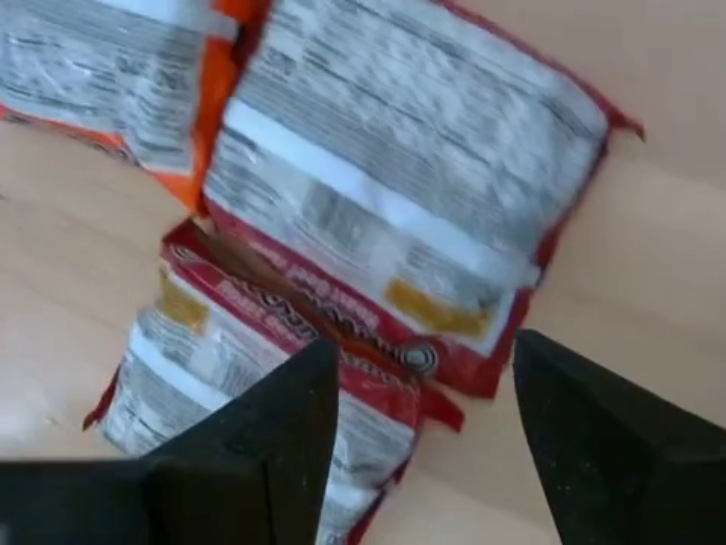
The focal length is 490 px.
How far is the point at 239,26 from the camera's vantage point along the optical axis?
17.8 cm

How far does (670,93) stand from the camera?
15.4 cm

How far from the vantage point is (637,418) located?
0.218 ft

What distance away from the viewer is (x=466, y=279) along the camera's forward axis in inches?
6.13

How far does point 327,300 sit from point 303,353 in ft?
0.29

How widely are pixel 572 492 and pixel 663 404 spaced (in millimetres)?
22

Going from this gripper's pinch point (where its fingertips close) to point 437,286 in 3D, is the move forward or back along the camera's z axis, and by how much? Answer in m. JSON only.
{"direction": "forward", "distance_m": 0.050}

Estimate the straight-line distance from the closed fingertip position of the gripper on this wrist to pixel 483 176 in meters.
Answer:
0.06

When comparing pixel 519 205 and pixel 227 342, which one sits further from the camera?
pixel 227 342

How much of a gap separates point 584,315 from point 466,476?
0.08 meters

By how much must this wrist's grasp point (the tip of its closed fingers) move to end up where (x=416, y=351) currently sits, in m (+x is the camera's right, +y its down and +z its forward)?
(0.005, 0.009, 0.067)

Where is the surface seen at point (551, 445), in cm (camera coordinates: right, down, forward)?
(3.4, 3.1, 8.8)

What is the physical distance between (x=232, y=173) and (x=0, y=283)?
18.5cm

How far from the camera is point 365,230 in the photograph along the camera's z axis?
0.523ft

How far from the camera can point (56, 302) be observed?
0.26 meters

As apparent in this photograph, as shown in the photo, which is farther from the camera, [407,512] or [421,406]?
[407,512]

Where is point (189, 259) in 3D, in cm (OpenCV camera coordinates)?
(-6.5, -0.5, 18.7)

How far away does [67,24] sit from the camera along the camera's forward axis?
0.608 feet

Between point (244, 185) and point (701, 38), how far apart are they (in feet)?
0.52

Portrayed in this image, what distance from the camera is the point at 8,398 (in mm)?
288

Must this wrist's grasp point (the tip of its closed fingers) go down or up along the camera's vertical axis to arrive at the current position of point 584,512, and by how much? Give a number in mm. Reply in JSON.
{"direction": "down", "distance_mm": 19}

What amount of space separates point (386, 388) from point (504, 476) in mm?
69

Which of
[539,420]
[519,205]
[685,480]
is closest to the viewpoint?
[685,480]

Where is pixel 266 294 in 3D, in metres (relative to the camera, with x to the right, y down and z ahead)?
(-0.035, 0.008, 0.182)

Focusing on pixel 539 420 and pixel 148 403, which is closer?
pixel 539 420

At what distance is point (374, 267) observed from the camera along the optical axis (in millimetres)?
164

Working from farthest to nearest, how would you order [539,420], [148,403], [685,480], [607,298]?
[148,403] → [607,298] → [539,420] → [685,480]
